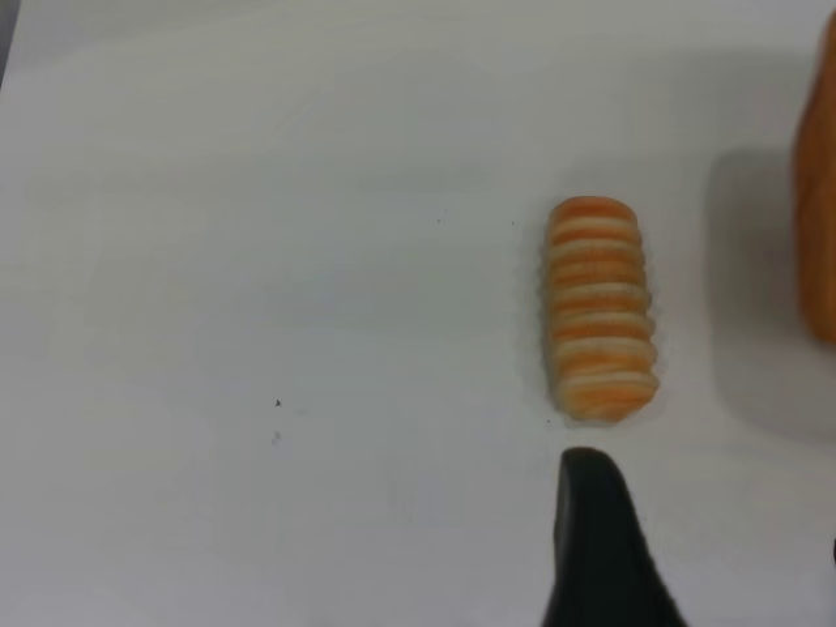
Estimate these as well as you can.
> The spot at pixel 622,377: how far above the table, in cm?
4 cm.
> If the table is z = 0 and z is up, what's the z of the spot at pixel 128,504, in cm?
0 cm.
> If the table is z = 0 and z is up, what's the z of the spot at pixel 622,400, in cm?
3 cm.
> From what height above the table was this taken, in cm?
47 cm.
